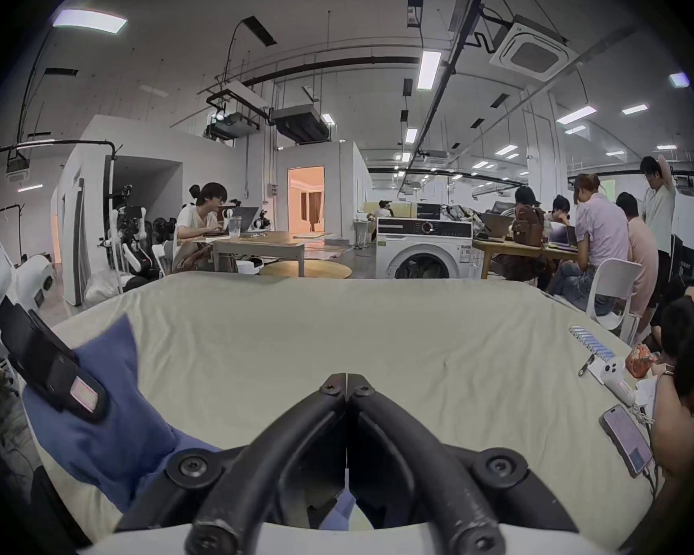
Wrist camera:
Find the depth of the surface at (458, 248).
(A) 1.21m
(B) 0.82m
A
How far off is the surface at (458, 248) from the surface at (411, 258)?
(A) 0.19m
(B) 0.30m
B
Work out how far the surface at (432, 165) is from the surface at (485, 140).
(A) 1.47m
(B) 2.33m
B
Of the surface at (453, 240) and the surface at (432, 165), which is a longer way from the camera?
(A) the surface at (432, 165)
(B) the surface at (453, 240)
A
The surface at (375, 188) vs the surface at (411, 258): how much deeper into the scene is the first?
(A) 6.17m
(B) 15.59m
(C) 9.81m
A
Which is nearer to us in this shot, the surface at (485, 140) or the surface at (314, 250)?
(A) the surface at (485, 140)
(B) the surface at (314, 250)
B
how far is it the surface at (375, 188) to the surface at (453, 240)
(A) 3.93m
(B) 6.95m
B
